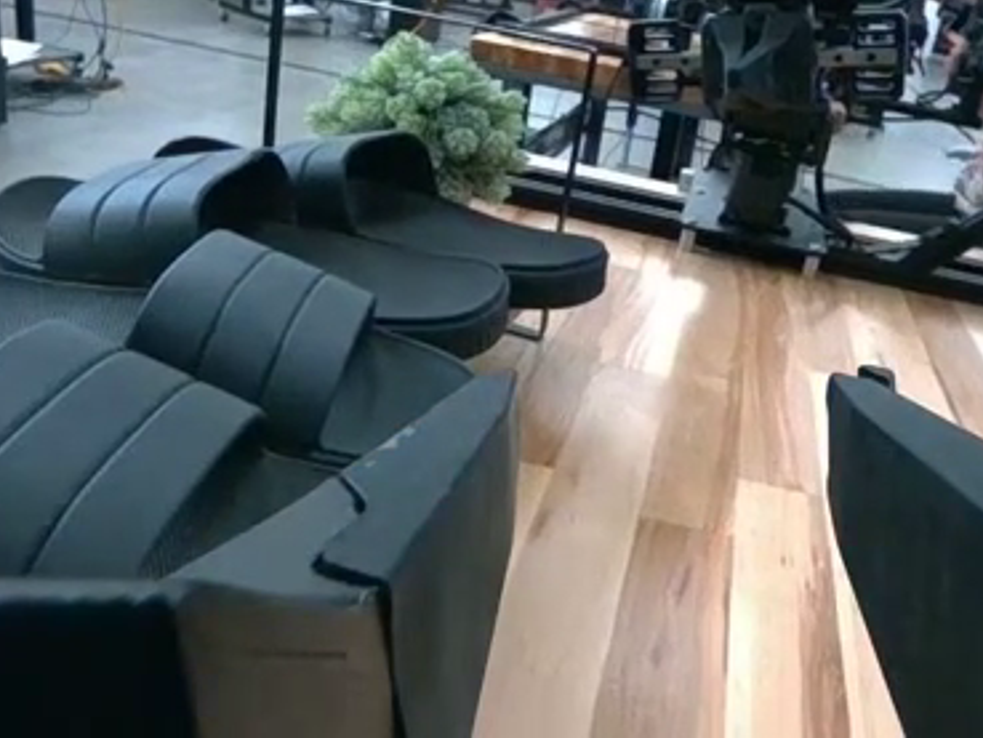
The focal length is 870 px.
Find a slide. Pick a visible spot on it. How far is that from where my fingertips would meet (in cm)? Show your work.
Where the fingertips would meet: at (687, 416), depth ~ 11.0 cm
Slide: at (102, 230), depth ~ 37.5 cm
Ahead = object depth - fingertip depth = 37.5 - 11.0 = 26.5 cm
Right of the fingertips ~ -23.1 cm
Down from the fingertips ~ -3.5 cm
Distance = sqrt(ahead**2 + right**2 + down**2) = sqrt(26.5**2 + (-23.1)**2 + (-3.5)**2) = 35.3 cm
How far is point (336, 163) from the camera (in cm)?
46.3
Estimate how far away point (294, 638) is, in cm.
4.7
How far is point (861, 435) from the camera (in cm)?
9.1
